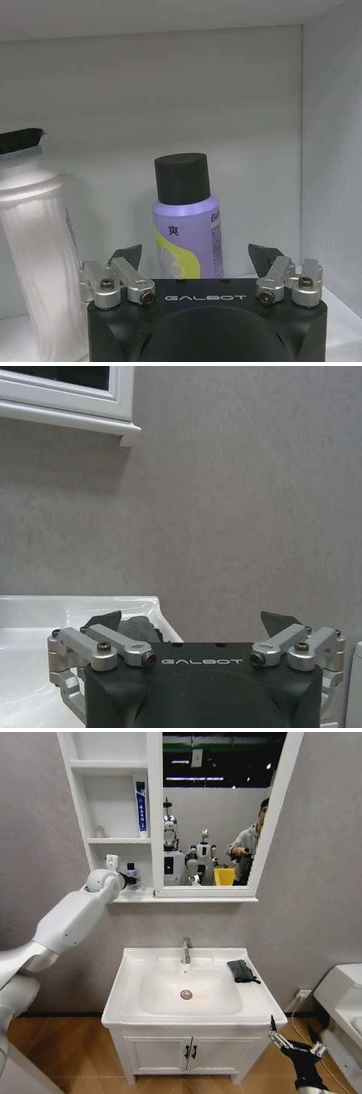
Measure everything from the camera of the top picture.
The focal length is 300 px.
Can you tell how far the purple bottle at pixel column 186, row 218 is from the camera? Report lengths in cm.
17.6cm.

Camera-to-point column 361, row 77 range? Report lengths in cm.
16.7cm.

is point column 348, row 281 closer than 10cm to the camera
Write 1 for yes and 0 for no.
0

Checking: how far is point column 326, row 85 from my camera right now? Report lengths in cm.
19.9cm.

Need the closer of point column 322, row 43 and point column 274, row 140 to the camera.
Point column 322, row 43.

